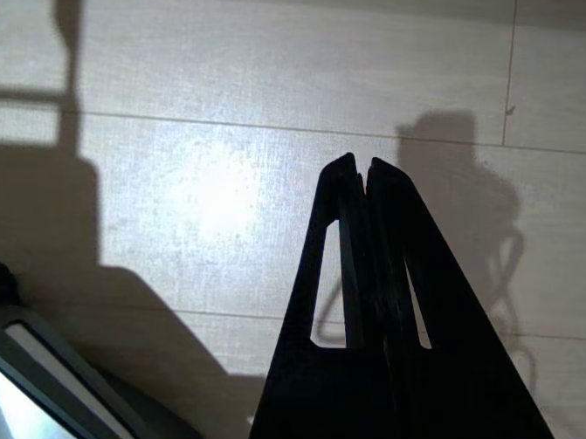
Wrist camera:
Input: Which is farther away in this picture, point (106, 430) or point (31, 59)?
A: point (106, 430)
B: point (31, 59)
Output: B
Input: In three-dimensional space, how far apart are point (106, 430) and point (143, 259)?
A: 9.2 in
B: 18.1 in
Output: A
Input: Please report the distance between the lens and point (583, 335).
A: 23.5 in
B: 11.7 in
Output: A
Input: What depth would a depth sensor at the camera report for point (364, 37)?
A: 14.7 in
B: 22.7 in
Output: B
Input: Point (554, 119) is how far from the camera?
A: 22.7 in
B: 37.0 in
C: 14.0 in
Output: A
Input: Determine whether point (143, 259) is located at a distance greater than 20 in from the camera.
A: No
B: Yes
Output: B
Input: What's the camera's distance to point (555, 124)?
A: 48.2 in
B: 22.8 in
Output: B
